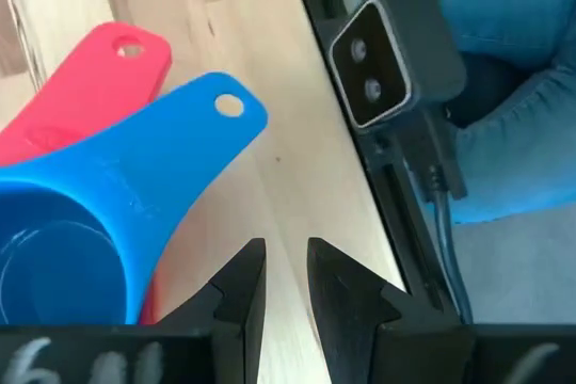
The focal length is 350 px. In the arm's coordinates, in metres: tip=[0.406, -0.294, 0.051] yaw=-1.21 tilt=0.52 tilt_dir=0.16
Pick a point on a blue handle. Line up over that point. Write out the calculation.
Blue handle: pixel (197, 128)
Spot straight below the gripper: (266, 253)
Offset right in the image ≈ -0.029 m
Offset up in the image ≈ 0.041 m
Image right, in the arm's axes = (cos(yaw), sin(yaw)) = (cos(-1.21), sin(-1.21)) = (0.353, -0.936)
Image up, in the arm's axes = (-sin(yaw), cos(yaw)) = (0.936, 0.353)
Move = offset right × image right + offset up × image up = -0.029 × (0.353, -0.936) + 0.041 × (0.936, 0.353) = (0.028, 0.042) m
New position = tip + move = (0.406, -0.294) + (0.028, 0.042) = (0.434, -0.252) m
Length of the move = √(0.028² + 0.042²) = 0.050 m
Already lined up (within 0.02 m)? 0.050 ≥ 0.02, so no
